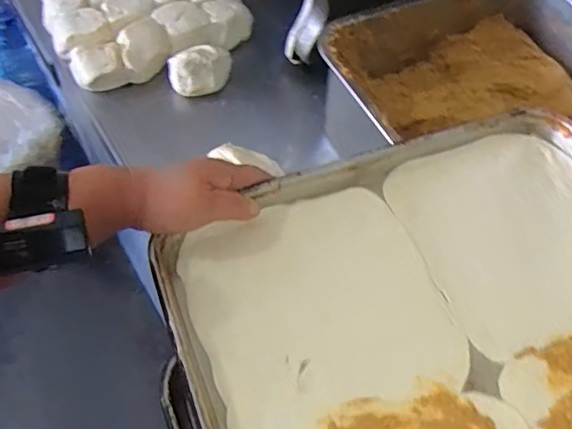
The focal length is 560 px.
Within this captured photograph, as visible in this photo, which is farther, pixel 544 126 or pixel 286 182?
pixel 544 126

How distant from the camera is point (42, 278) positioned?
1381 millimetres

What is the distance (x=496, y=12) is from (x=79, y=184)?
615 mm

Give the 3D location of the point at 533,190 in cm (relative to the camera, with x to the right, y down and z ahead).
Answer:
(22.5, -2.2, 50.5)

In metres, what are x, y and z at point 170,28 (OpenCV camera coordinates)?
(-0.160, -0.256, 0.764)

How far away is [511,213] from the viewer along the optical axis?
495 mm

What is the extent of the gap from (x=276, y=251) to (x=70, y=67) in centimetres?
47.6

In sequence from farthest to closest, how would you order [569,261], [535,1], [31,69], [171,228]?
1. [31,69]
2. [535,1]
3. [569,261]
4. [171,228]

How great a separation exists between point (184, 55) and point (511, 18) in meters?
0.45

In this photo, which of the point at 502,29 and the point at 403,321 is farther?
the point at 502,29

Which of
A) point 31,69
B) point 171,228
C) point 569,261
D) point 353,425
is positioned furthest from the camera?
point 31,69

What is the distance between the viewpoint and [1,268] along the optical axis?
345 mm

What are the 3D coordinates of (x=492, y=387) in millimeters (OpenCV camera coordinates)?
(150, 126, 406)

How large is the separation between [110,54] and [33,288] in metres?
0.87

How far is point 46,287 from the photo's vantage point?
4.553 feet

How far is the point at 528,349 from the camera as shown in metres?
0.42

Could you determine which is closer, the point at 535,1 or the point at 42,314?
the point at 535,1

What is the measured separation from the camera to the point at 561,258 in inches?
18.67

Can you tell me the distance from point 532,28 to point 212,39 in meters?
0.44

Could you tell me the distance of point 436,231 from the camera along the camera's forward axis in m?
0.48

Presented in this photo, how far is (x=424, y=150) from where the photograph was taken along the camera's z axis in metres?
0.50

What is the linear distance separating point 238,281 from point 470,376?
0.19 m

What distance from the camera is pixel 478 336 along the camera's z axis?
1.401ft
